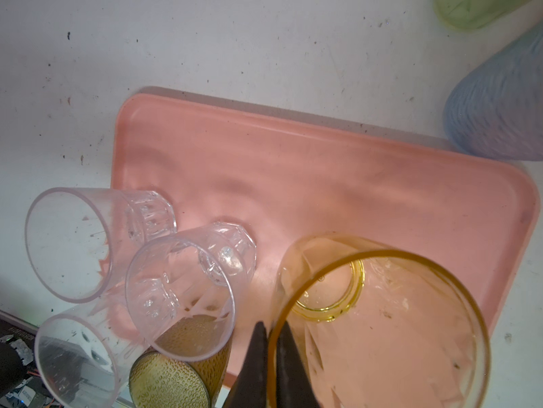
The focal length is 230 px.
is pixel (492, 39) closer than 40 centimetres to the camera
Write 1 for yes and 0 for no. 1
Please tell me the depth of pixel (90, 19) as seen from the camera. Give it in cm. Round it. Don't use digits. twenty-five centimetres
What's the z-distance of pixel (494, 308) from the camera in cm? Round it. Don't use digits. twenty centimetres
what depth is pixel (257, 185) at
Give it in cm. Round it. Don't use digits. twenty-three centimetres
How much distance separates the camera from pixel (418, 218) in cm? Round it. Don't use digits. twenty centimetres
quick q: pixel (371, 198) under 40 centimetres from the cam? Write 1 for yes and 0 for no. 1
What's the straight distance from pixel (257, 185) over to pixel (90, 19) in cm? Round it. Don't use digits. twenty-five centimetres
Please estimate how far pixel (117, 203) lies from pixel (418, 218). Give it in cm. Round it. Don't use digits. twenty-six centimetres
